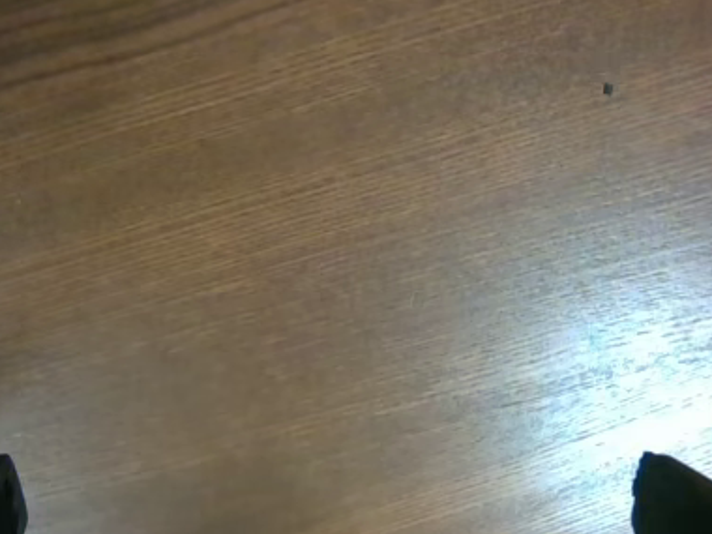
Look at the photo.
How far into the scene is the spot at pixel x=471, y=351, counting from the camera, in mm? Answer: That's 282 mm.
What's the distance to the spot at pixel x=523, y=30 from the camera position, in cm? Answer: It's 25.8 cm away.
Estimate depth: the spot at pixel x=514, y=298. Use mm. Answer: Maybe 279 mm.
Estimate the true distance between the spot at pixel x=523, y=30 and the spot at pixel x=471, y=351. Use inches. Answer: They're about 5.5 in apart.
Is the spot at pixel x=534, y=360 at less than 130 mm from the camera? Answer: No
